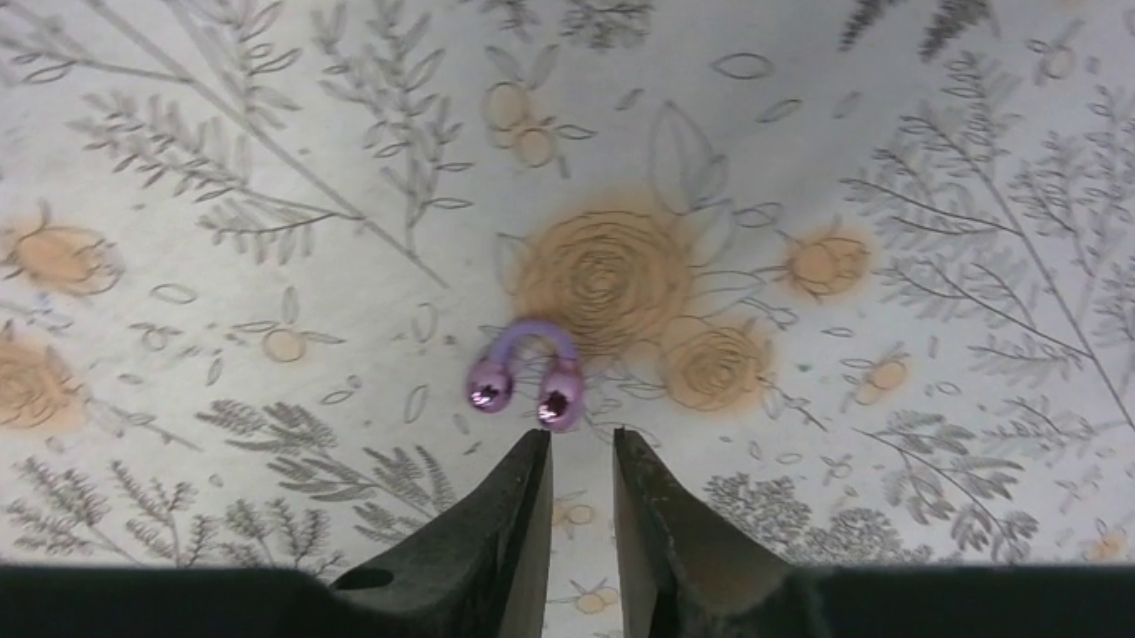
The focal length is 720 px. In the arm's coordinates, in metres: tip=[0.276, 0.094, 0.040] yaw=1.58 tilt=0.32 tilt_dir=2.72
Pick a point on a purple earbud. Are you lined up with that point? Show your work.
Purple earbud: at (487, 381)
Going straight down, the gripper lands at: (561, 345)
Gap right in the picture ≈ -0.019 m
Gap up in the picture ≈ -0.007 m
Picture right, in the arm's axes = (cos(yaw), sin(yaw)) = (cos(1.58), sin(1.58)) = (-0.009, 1.000)
Picture up, in the arm's axes = (-sin(yaw), cos(yaw)) = (-1.000, -0.009)
Move = gap right × picture right + gap up × picture up = -0.019 × (-0.009, 1.000) + (-0.007) × (-1.000, -0.009) = (0.007, -0.019) m
Target = tip + move = (0.276, 0.094) + (0.007, -0.019) = (0.283, 0.075) m
Distance to move = √(0.007² + (-0.019)²) = 0.02025 m
Lined up (within 0.02 m)? 0.02025 ≥ 0.02, so no
